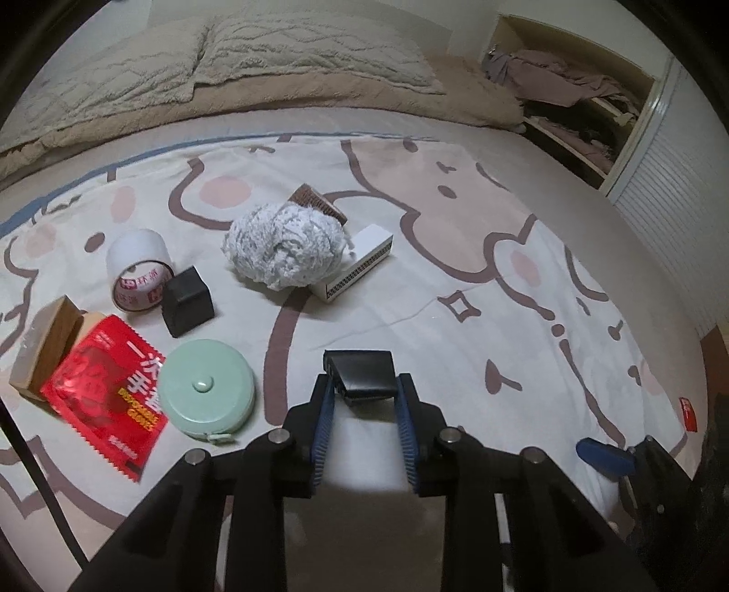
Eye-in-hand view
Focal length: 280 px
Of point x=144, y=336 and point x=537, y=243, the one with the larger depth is point x=537, y=243.
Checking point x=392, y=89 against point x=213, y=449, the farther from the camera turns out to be point x=392, y=89.
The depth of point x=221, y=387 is 112 mm.
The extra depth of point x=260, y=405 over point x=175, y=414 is 25 mm.
